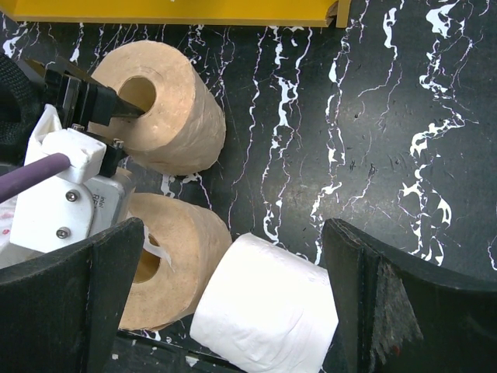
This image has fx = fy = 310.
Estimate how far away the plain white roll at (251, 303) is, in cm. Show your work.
Actual span ≈ 9.8 cm
Endpoints: (209, 283), (330, 342)
Apparent span = sqrt((330 - 209)^2 + (342 - 283)^2) = 135 px
Distance = focal length * actual span / apparent span = 310 * 9.8 / 135 = 22.5 cm
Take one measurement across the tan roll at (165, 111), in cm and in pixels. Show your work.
Actual span ≈ 14.3 cm
Endpoints: (99, 66), (220, 149)
Apparent span = sqrt((220 - 99)^2 + (149 - 66)^2) = 147 px
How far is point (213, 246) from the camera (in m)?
0.272
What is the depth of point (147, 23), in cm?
42.4
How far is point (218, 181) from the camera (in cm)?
36.0
